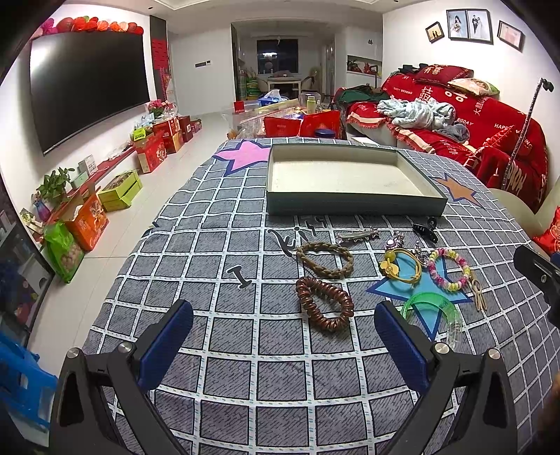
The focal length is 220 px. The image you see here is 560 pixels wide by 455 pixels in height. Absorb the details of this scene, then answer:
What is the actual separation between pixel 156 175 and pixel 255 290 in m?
2.096

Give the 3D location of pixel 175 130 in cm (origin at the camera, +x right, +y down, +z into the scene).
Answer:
(-130.9, -132.9, 215.9)

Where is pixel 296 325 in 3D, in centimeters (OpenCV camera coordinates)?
(1.2, 7.4, 17.5)

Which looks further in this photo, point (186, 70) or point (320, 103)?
point (186, 70)

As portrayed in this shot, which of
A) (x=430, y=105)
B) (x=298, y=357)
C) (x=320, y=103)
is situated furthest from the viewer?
(x=430, y=105)

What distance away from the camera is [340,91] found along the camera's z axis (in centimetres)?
239.7

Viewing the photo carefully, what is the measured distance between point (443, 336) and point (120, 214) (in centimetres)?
187.4

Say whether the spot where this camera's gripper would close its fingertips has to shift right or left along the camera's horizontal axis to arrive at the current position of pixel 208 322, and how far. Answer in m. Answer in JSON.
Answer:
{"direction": "left", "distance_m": 0.067}

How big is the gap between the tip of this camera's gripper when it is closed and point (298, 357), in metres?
0.065

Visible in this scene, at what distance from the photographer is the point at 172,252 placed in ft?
0.804

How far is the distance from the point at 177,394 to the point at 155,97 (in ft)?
12.123

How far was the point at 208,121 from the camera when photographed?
354.1 cm

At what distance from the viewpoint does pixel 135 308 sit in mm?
184

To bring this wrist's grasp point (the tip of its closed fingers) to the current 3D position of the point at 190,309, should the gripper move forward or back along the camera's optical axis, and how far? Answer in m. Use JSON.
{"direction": "back", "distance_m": 0.029}

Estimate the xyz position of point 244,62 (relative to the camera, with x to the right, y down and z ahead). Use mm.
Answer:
(-958, -4469, 4032)

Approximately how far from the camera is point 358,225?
10.71 inches

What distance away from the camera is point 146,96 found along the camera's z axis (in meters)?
1.955

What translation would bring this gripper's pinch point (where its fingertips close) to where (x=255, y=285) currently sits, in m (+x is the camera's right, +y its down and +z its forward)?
(-0.026, 0.011, 0.078)

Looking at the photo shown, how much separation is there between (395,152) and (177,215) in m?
0.466

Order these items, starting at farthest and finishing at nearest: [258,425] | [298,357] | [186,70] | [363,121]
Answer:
[186,70] → [363,121] → [298,357] → [258,425]

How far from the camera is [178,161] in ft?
6.572

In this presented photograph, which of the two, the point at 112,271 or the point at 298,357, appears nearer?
the point at 298,357

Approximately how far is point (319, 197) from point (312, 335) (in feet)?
0.564

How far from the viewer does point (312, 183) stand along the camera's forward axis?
356mm

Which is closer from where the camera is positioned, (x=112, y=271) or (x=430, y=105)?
(x=112, y=271)

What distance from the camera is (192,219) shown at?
0.293 metres

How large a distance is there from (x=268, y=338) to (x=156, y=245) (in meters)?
0.195
